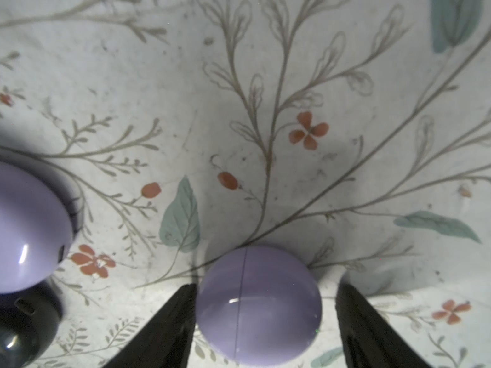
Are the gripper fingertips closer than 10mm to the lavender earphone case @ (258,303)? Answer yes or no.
No.
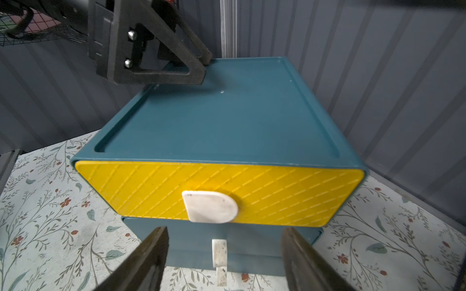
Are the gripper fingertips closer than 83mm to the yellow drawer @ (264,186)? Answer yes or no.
Yes.
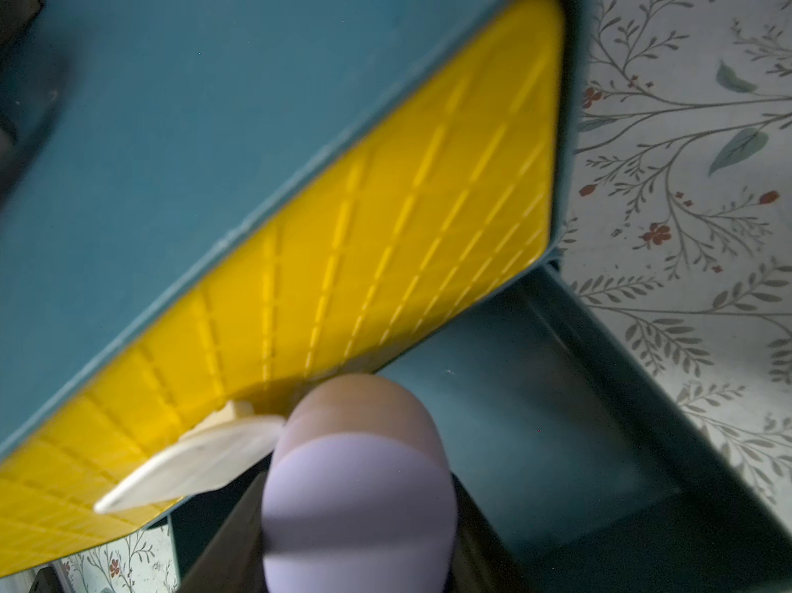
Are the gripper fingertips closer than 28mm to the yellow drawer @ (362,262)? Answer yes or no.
No.
